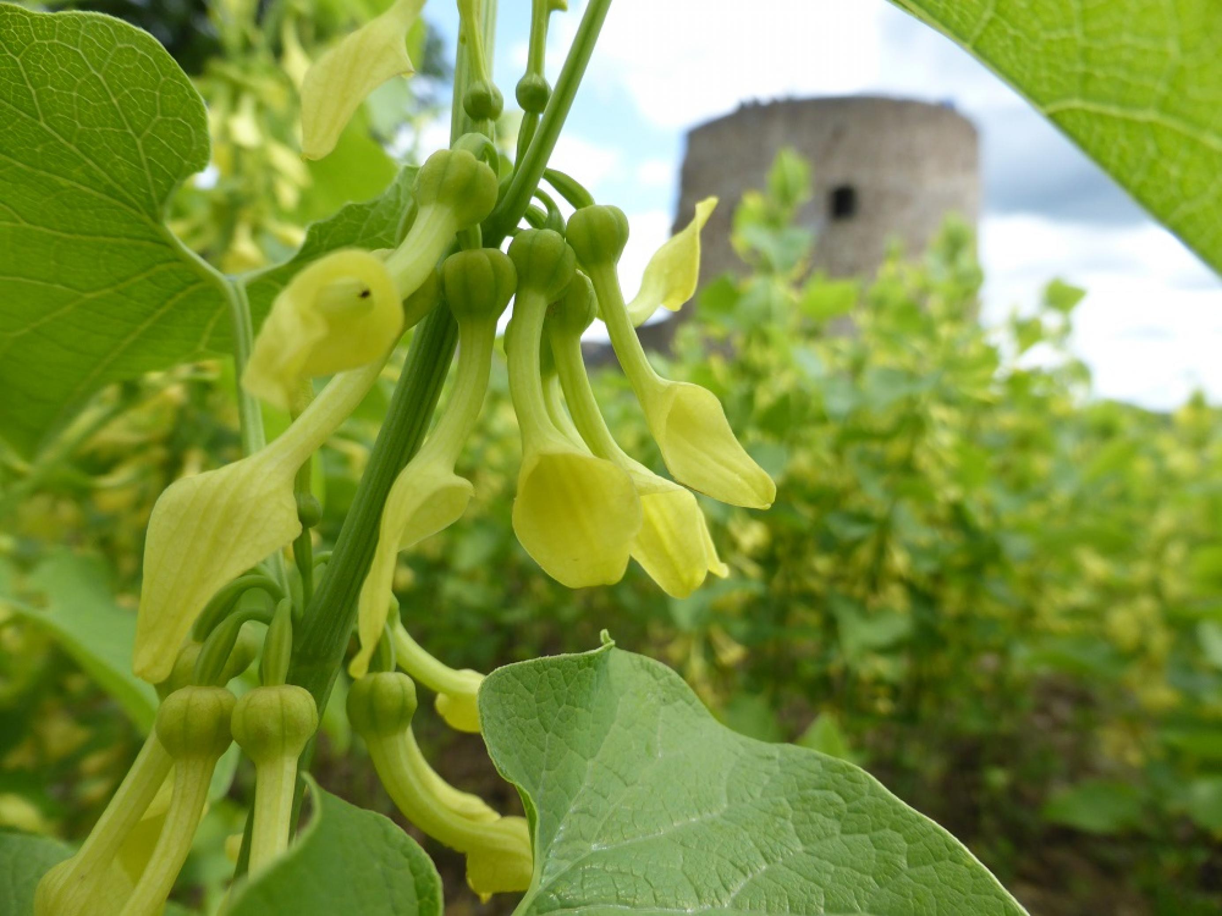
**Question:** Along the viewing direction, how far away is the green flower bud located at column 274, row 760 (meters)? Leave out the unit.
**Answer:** 0.085

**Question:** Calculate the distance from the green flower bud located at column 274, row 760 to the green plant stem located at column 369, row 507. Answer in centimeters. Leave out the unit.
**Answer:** 1.7

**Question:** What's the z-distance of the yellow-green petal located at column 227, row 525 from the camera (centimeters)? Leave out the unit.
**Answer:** 7.8

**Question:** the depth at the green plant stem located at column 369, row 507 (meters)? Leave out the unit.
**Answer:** 0.089

